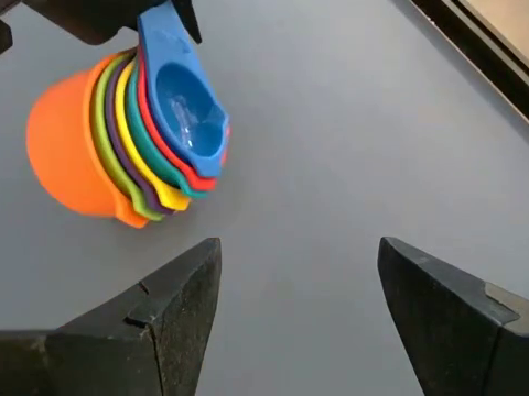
[request] Give me the in-plane correction for aiming the gripper at the orange cup at (67, 165).
[reply] left: 9.6 cm / up: 1.7 cm
[request] How far forward of the tool tip is the orange cup at (67, 165), along the tool axis?
[reply] 4.9 cm
